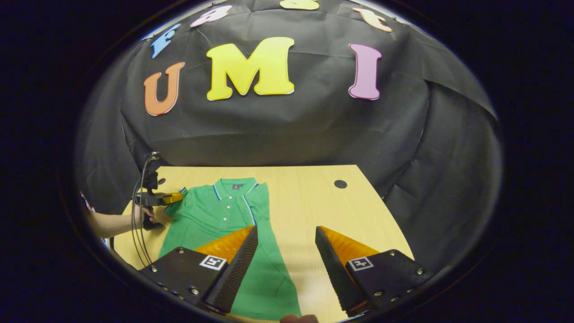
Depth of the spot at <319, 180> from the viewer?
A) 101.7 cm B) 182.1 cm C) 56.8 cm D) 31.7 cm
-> C) 56.8 cm
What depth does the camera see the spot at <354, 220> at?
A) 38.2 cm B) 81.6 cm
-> A) 38.2 cm
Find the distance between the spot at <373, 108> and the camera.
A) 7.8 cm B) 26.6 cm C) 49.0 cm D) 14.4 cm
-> C) 49.0 cm
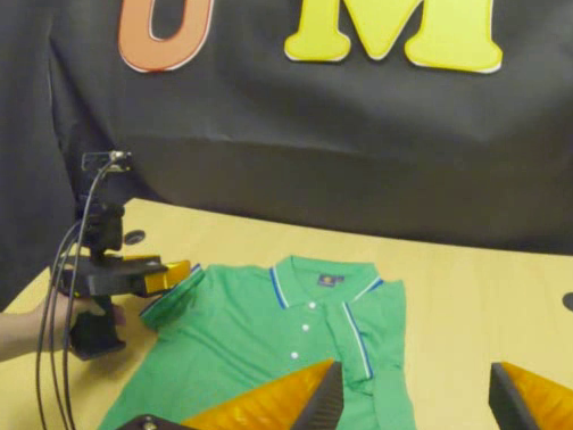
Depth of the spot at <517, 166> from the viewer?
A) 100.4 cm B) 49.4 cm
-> B) 49.4 cm
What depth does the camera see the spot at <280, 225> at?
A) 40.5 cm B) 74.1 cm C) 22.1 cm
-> B) 74.1 cm
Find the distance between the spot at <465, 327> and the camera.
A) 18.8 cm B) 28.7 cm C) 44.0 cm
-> C) 44.0 cm
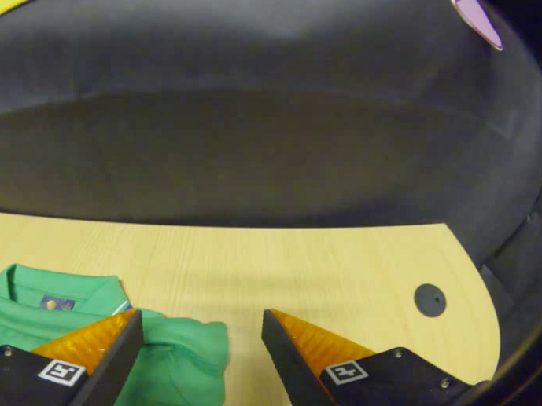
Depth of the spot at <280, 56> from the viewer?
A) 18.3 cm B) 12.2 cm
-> A) 18.3 cm
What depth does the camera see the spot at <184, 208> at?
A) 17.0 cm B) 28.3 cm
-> B) 28.3 cm
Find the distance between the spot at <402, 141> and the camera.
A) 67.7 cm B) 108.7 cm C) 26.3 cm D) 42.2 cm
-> C) 26.3 cm
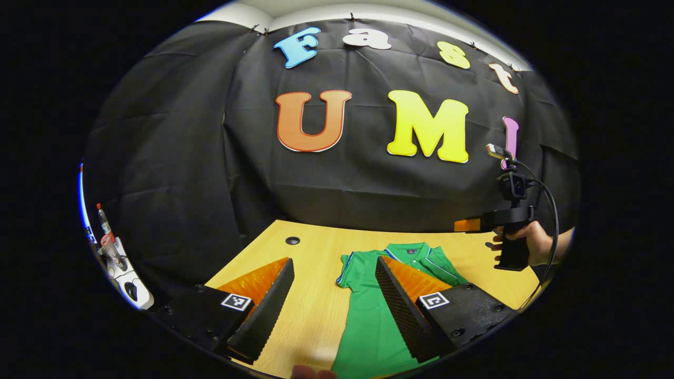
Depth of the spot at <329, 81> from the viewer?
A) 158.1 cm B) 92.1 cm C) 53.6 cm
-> C) 53.6 cm
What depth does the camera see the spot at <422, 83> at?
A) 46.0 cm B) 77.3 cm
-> A) 46.0 cm
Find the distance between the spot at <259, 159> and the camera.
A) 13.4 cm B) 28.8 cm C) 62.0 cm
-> C) 62.0 cm
